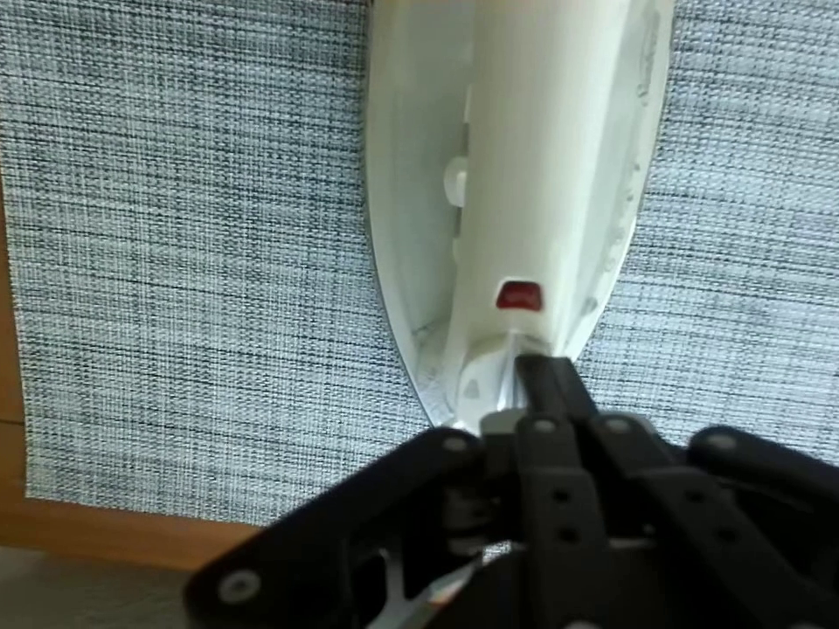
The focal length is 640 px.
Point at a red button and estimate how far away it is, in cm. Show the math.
Position in the image: (518, 298)
Edges: (499, 294), (541, 297)
Apparent size = sqrt((541 - 499)^2 + (297 - 294)^2) = 42 px
True size: about 1.2 cm
Distance from the camera = focal length * true size / apparent size = 640 * 1.2 / 42 = 18.3 cm
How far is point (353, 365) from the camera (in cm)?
30.8
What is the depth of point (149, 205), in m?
0.289
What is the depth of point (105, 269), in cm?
30.0
